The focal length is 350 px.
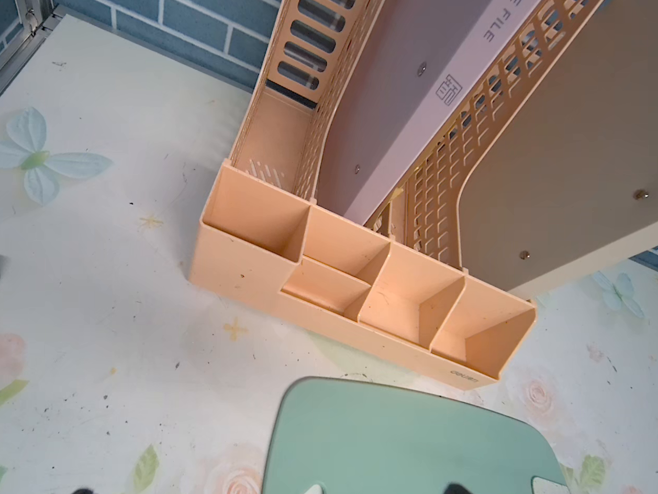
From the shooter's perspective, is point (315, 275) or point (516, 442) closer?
point (315, 275)

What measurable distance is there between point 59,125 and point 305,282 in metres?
0.308

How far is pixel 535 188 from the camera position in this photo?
397 millimetres

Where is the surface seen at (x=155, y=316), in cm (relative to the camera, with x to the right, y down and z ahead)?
(-15.9, 5.9, 29.6)

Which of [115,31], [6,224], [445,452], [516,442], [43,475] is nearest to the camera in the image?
[43,475]

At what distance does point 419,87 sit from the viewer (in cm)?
26.8

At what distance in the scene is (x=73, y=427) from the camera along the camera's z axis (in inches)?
8.93

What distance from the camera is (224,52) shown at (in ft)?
1.704

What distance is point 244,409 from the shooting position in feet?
0.953

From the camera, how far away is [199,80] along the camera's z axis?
0.481 m

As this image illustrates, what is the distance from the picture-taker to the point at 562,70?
423mm

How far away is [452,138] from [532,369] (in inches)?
11.36

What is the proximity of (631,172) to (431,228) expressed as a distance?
6.52 inches

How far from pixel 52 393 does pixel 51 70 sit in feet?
1.153

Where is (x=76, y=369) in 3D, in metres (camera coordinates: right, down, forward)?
(-0.204, 0.092, 0.247)

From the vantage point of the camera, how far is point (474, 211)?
44.9cm

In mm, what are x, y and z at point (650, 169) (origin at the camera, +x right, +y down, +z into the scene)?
(241, -51, 327)

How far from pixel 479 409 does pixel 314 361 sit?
0.197 meters

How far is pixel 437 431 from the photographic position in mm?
367

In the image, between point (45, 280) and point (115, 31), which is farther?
point (115, 31)

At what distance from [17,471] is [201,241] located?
20.4 cm

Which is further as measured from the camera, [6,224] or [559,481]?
[559,481]

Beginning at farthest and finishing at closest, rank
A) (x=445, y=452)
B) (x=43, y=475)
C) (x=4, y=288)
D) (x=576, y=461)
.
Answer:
(x=576, y=461) > (x=445, y=452) > (x=4, y=288) > (x=43, y=475)
